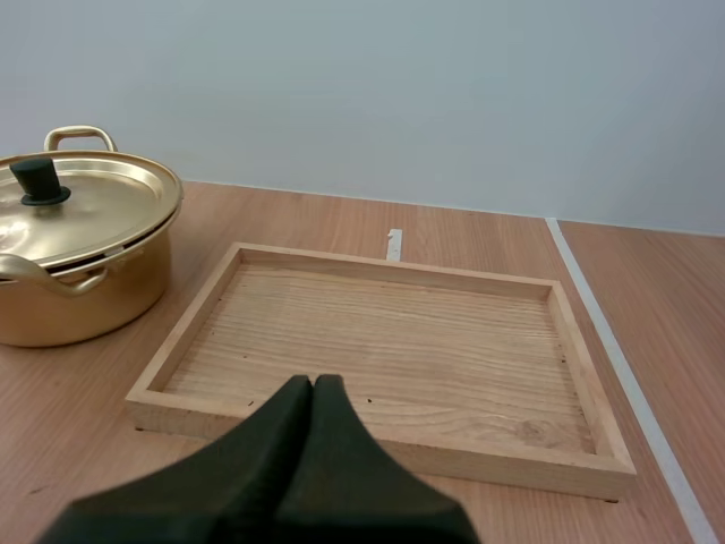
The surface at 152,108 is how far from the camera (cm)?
approx. 44.9 centimetres

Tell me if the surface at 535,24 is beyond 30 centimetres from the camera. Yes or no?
yes

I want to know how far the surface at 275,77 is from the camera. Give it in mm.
approx. 418 millimetres

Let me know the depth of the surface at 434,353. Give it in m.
approx. 0.288 metres

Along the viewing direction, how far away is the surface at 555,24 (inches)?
approx. 14.4 inches

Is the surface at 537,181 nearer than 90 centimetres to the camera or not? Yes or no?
yes

